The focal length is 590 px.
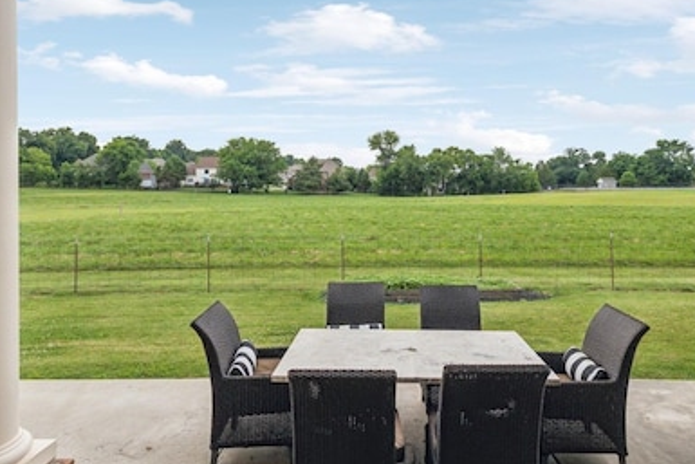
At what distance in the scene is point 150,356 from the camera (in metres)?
6.73

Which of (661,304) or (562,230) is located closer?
(661,304)

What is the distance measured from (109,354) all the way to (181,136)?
14.2 meters

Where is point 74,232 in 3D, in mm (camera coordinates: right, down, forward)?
(-7039, -47, 15735)

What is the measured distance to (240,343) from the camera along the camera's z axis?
174 inches

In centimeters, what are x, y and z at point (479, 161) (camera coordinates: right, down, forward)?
(362, -194, 1575)

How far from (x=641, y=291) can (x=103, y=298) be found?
29.3 ft

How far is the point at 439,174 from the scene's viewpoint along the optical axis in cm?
1534

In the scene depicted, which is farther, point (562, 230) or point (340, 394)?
point (562, 230)

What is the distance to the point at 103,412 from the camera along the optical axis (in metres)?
4.91

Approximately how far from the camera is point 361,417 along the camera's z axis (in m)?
2.78

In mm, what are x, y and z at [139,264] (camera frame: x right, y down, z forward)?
(-4458, 664, 13074)

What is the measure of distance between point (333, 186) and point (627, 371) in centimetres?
1288

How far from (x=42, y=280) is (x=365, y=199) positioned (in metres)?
7.54

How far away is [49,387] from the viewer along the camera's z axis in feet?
18.2

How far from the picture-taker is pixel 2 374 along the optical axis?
2109mm

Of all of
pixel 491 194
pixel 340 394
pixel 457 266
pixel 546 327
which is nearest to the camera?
pixel 340 394

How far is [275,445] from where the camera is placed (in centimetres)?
367

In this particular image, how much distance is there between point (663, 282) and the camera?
422 inches

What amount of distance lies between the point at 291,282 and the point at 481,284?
375 cm

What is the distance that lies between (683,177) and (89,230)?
55.6 feet

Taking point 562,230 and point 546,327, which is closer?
point 546,327

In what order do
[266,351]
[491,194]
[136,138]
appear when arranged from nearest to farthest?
[266,351] < [491,194] < [136,138]
